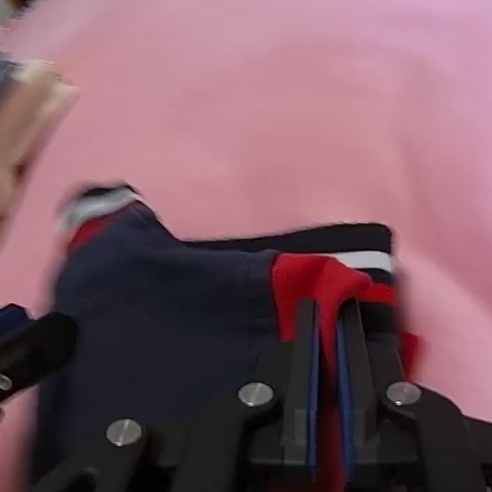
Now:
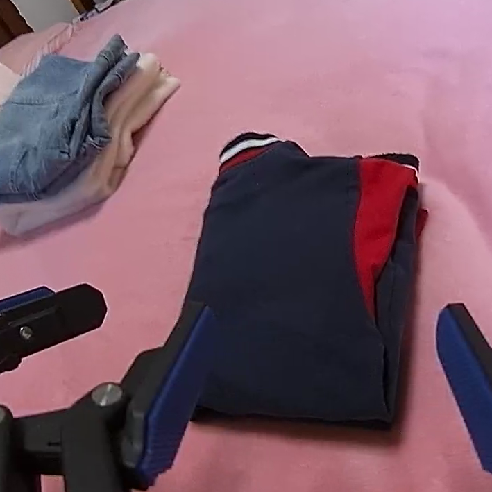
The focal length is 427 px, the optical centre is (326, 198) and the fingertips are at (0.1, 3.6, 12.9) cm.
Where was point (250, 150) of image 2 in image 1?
[95, 222]
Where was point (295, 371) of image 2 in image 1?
out of view
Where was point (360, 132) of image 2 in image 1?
[296, 165]
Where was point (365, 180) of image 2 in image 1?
[285, 296]
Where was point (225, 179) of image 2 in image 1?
[66, 276]
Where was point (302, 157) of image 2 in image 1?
[162, 249]
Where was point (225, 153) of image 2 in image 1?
[67, 222]
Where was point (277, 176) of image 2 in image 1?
[122, 285]
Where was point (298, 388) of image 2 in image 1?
out of view
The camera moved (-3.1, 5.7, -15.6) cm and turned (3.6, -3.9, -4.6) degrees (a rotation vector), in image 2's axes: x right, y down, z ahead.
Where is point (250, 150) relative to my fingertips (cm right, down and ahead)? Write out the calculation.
Same point in image 1: (95, 222)
Lens distortion: too large to triangulate
Depth by eye ≈ 34.1 cm
Right of the camera = (x - centre x) × depth / focal length = (250 - 326) × 34.1 / 427 = -6.1 cm
Down from the camera = (y - centre y) × depth / focal length = (150 - 198) × 34.1 / 427 = -3.8 cm
Offset = (right, down, depth) - fingertips = (-6.1, -3.8, 34.1) - (0.1, 3.6, 12.9) = (-6.2, -7.4, 21.2) cm
Would closing now pinch that exact spot? no
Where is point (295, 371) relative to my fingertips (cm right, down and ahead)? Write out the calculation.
Same point in image 1: out of view, so can't triangulate
Depth by eye ≈ 22.9 cm
Right of the camera ≈ -1.8 cm
Down from the camera ≈ 9.9 cm
Offset = (right, down, depth) - fingertips = (-1.8, 9.9, 22.9) - (0.1, 3.6, 12.9) = (-1.9, 6.3, 10.0) cm
Would closing now pinch that exact spot? no
